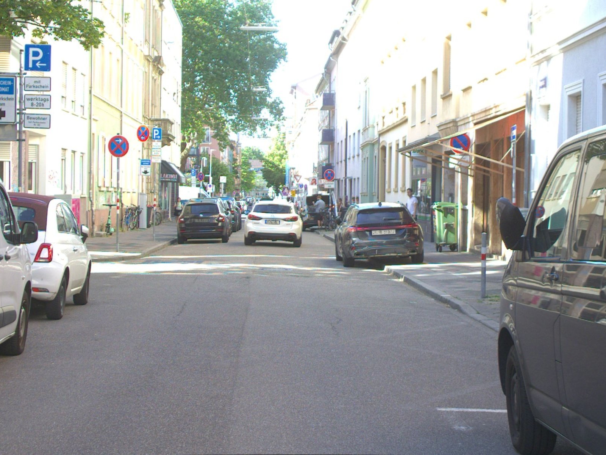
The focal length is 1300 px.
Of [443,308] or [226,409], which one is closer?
[226,409]

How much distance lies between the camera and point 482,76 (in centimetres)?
3640

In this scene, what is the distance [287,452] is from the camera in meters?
7.82

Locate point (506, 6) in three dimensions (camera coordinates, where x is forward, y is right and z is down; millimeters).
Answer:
(31604, 4953, -5321)

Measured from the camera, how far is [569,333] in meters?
6.62

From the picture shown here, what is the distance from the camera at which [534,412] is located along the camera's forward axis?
7.57 meters

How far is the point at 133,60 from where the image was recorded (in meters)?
54.6

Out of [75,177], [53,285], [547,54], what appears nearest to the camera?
[53,285]

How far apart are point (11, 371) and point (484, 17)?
25840 millimetres

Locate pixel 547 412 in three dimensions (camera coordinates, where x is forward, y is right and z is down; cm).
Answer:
(725, 136, 102)

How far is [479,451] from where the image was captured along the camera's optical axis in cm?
812

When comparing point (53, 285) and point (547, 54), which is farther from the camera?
point (547, 54)

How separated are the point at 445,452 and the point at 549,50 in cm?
1974

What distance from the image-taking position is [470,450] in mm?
8161

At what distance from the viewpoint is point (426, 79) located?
47.3 meters

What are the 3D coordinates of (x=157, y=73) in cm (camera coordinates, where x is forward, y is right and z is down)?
(6591, -739, -777)

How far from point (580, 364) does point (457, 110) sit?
3296 centimetres

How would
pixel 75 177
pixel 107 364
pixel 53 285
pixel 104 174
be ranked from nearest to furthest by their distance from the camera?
pixel 107 364 → pixel 53 285 → pixel 75 177 → pixel 104 174

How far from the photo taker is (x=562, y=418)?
685 centimetres

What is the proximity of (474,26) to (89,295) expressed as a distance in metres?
21.5

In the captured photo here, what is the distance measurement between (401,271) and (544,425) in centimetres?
2016

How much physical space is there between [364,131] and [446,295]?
59.8 m

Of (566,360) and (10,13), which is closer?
(566,360)
